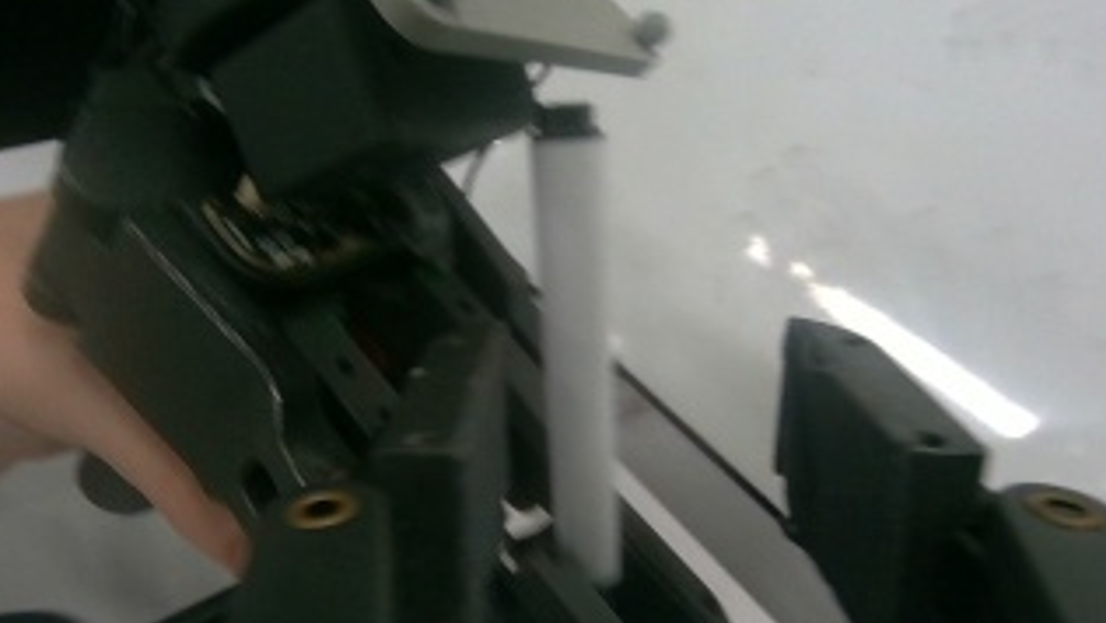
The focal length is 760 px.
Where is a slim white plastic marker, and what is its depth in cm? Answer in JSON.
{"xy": [568, 138], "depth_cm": 10.8}
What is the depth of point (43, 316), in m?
0.119
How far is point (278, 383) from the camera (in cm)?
10.5
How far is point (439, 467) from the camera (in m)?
0.068
